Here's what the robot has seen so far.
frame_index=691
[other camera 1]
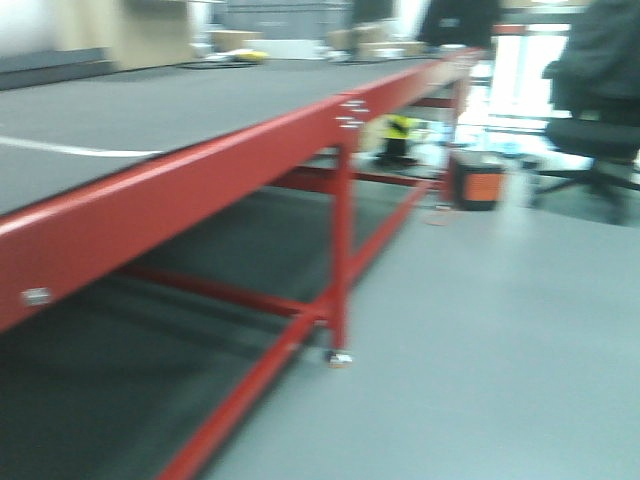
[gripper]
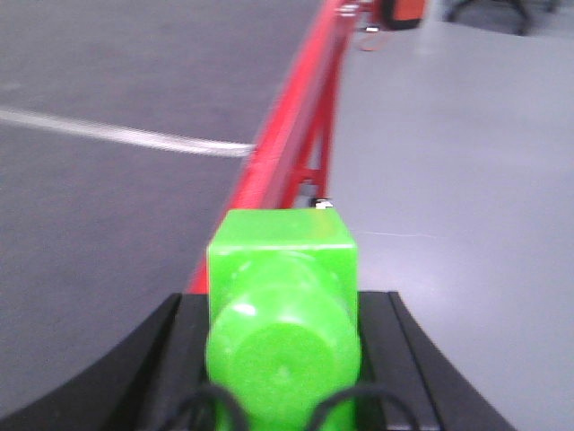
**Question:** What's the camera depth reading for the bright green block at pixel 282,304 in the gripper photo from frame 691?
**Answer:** It's about 8.6 cm away.

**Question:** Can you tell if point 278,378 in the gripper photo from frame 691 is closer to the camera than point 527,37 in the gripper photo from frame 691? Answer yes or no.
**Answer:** yes

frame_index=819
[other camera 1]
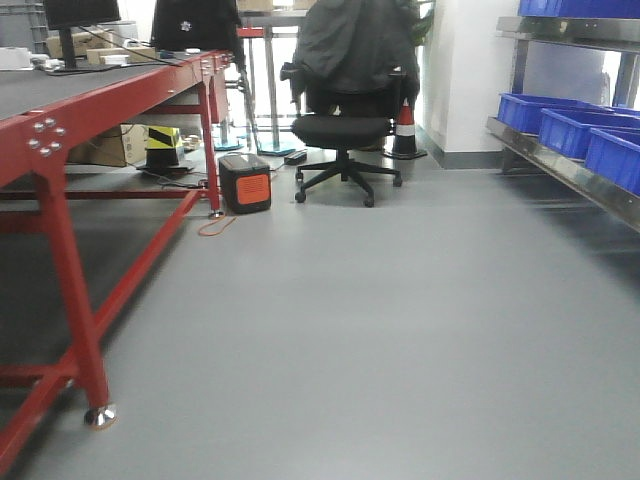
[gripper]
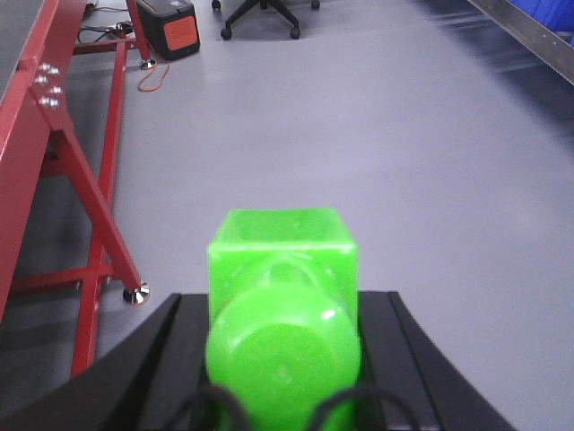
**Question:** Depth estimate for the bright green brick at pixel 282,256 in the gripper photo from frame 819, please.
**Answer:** 9.8 cm or so.

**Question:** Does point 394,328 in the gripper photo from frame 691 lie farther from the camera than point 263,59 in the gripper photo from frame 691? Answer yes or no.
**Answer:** no

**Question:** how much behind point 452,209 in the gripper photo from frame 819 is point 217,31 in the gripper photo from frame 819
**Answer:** That's about 94.0 cm.

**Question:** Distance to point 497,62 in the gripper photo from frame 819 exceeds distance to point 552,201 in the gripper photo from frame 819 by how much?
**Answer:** Depth difference is 62.0 cm.

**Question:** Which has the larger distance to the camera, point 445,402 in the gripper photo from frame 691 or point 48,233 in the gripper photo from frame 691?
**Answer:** Point 48,233 in the gripper photo from frame 691 is further.

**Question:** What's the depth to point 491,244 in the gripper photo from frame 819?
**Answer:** 144.7 cm.

